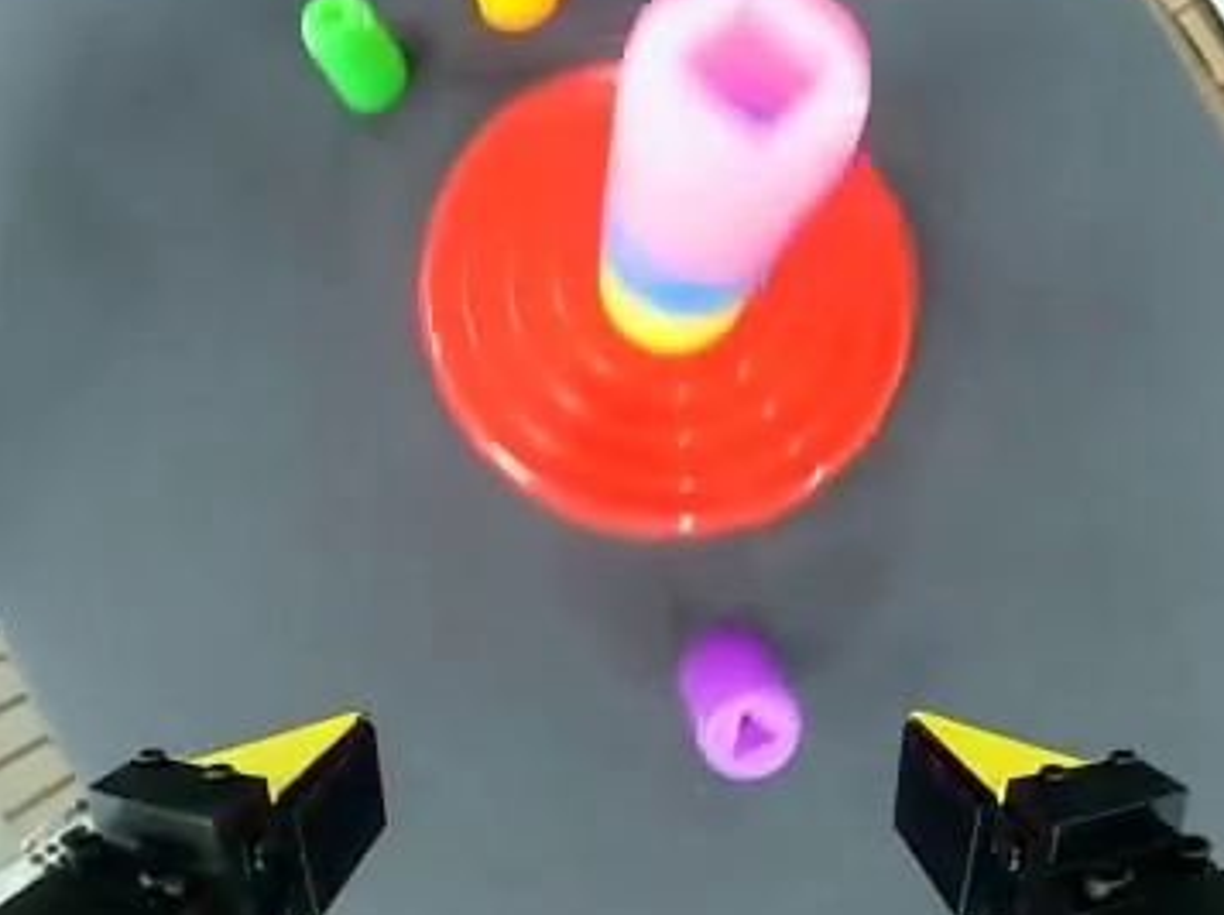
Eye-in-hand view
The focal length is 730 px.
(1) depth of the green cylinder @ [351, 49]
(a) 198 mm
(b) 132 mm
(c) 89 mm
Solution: a
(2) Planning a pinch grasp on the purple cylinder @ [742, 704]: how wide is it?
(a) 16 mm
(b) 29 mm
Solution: b
